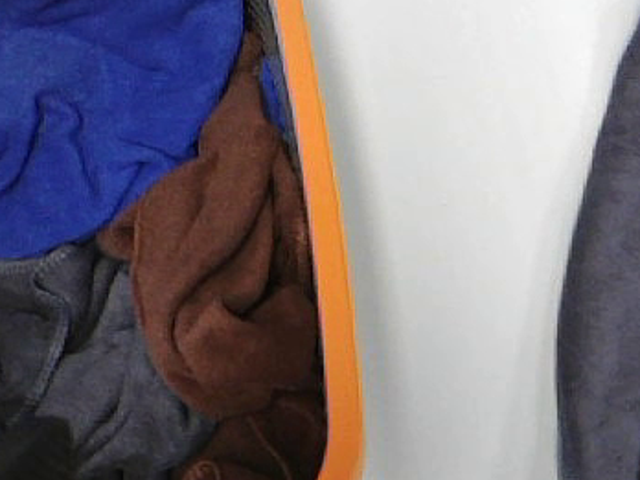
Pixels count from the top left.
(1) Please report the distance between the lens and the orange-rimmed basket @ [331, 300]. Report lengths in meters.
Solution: 0.269m
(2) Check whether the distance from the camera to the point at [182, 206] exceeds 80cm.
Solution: No
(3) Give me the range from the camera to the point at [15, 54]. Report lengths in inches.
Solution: 18.1in
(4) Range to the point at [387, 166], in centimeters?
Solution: 49.8cm
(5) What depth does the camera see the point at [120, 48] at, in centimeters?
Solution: 46.2cm
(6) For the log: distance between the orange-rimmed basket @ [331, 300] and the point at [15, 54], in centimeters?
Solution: 26.8cm
